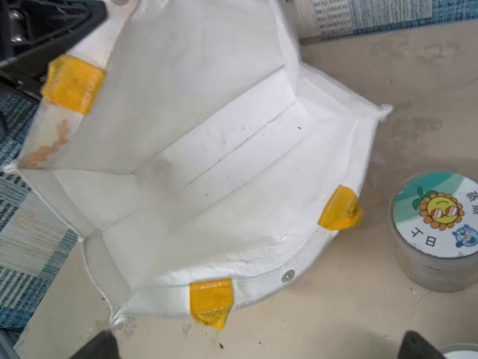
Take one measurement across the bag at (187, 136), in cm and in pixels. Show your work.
Real size: about 25.3 cm
Edges: (96, 28), (302, 274)
Apparent size = sqrt((302 - 96)^2 + (274 - 28)^2) = 321 px
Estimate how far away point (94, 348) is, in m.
0.083
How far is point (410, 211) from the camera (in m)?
0.255
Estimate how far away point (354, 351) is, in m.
0.300
